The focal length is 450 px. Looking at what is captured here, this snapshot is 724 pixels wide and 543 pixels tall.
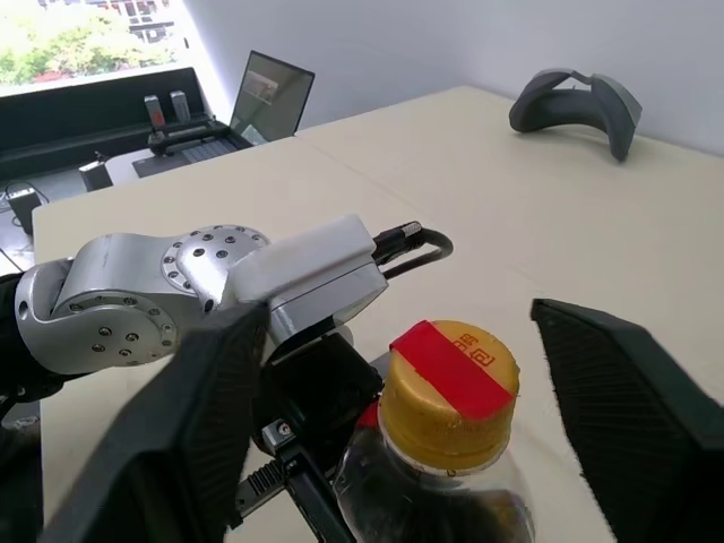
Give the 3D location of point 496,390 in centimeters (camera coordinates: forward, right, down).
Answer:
(9.1, 2.8, 2.5)

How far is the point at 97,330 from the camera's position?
20.8 cm

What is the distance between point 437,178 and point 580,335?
1.599ft

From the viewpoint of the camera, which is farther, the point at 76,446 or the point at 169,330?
the point at 76,446

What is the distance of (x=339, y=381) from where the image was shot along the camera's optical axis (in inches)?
6.38

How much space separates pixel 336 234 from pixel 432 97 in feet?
2.411

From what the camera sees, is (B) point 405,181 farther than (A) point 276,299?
Yes

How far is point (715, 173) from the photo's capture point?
1.713 ft

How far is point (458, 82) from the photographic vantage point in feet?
2.664

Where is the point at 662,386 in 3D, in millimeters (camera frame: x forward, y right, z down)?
(65, 45, 17)

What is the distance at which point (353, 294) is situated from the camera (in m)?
0.132

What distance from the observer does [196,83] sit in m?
1.479

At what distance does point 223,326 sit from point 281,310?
0.144 ft

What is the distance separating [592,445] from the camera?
3.13 inches

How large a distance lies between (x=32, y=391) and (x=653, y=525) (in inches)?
10.52

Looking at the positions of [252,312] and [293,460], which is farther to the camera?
[293,460]

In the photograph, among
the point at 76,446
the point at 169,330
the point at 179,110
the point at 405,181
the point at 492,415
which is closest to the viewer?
the point at 492,415

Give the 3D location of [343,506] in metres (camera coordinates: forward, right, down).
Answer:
(0.115, -0.004, 0.061)

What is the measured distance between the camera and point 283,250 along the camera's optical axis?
12.8 centimetres

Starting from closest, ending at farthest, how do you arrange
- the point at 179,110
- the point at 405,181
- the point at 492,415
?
the point at 492,415 < the point at 405,181 < the point at 179,110

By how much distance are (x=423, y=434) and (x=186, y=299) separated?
148 mm

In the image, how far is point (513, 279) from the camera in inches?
15.28

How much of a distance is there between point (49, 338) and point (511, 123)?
0.603m
